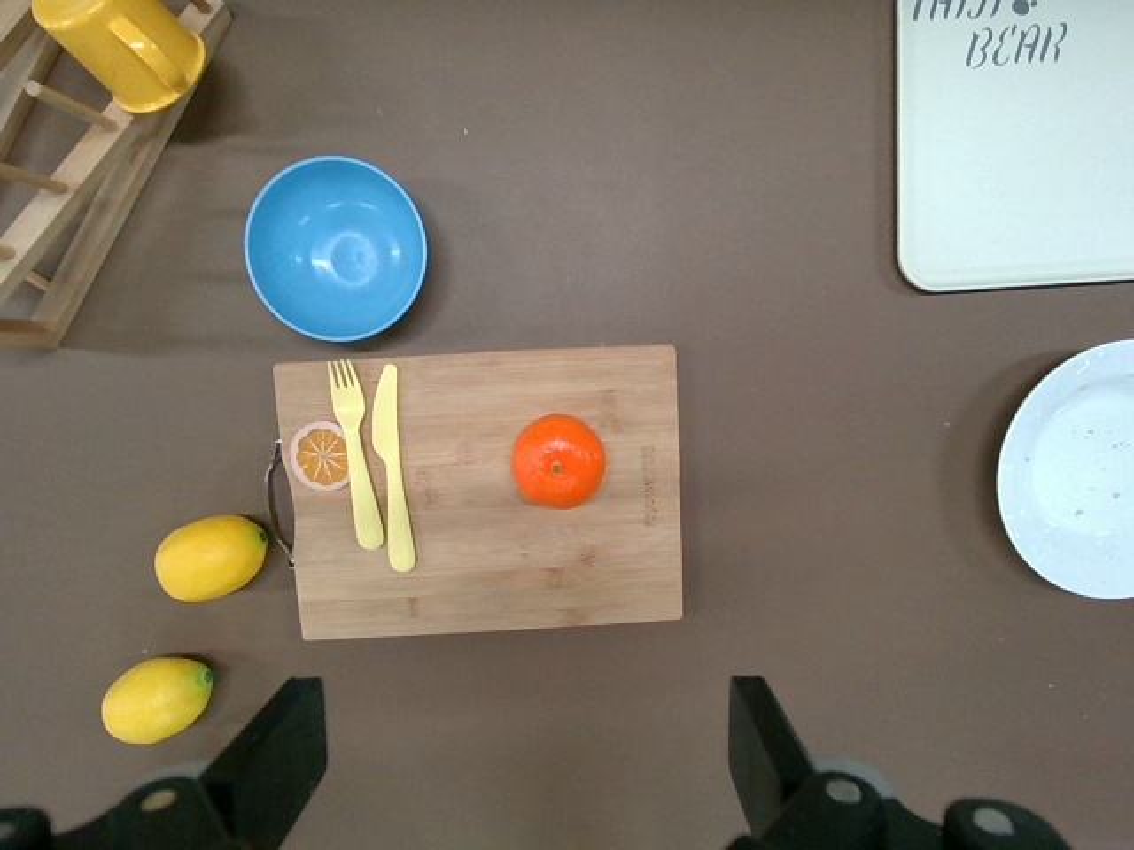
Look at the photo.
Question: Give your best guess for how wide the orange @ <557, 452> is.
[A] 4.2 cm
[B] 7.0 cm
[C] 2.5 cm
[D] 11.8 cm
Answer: B

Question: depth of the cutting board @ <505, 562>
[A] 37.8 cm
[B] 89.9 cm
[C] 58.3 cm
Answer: C

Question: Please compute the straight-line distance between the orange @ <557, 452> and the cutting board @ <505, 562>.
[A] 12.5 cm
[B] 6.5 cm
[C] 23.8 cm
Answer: A

